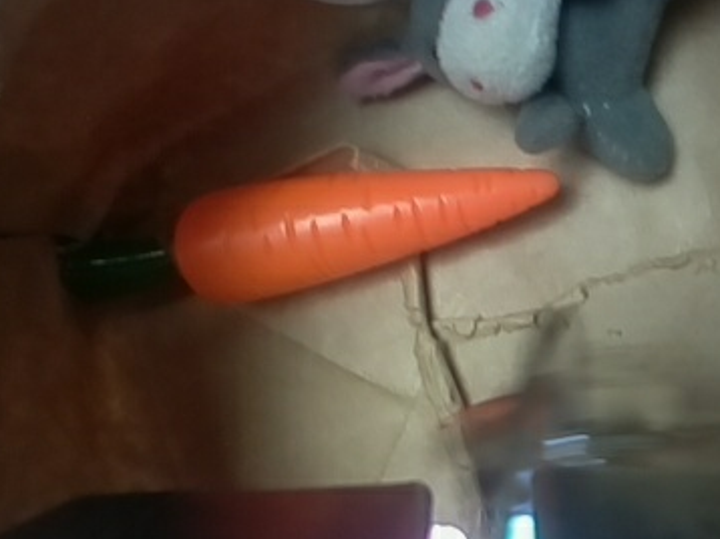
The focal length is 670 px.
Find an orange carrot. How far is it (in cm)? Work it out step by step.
Location: (268, 240)
Edge pixels: (176, 256), (558, 187)
Apparent size = √((558 - 176)² + (256 - 187)²) = 388 px
Physical size ≈ 9.6 cm
Depth = focal length × physical size / apparent size = 670 × 9.6 / 388 = 16.6 cm
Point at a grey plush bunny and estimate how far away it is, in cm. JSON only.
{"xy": [540, 25], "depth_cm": 13.1}
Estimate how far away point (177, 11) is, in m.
0.136
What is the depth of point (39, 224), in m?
0.162
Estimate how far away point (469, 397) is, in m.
0.173
